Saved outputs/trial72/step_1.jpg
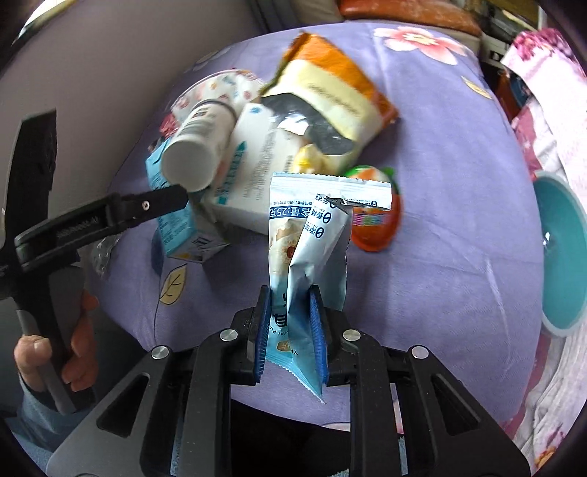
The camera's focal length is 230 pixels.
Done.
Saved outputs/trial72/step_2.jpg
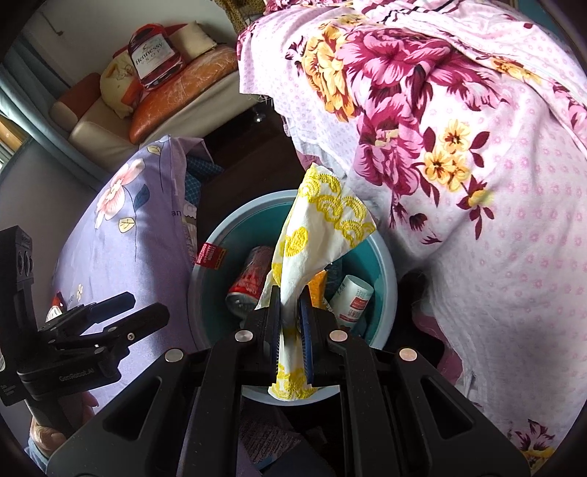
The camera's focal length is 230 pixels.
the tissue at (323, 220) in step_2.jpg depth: 11.1 cm
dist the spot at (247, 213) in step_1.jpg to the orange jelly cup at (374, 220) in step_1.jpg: 9.1 cm
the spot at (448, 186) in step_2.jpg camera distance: 12.8 cm
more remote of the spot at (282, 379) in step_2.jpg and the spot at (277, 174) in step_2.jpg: the spot at (277, 174) in step_2.jpg
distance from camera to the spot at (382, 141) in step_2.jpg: 18.1 cm
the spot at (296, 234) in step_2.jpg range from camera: 10.9 cm
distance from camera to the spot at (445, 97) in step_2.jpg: 10.9 cm
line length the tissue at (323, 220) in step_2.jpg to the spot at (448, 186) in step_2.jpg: 10.0 cm
